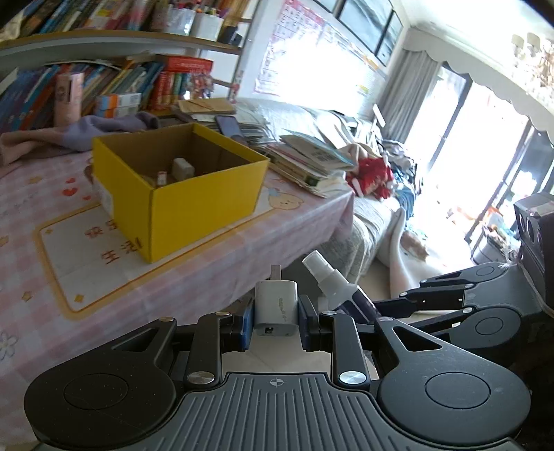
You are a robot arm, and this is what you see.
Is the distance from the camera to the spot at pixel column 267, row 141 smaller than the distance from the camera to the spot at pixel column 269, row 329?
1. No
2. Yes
1
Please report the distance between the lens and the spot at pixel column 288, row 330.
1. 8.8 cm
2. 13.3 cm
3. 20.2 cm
2
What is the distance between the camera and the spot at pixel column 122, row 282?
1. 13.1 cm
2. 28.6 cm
2
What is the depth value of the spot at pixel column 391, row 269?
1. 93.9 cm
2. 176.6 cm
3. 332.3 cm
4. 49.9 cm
2
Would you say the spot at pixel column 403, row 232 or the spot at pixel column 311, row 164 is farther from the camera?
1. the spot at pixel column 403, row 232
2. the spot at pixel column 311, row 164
1
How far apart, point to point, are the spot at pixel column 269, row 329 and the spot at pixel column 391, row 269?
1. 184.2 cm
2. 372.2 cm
1
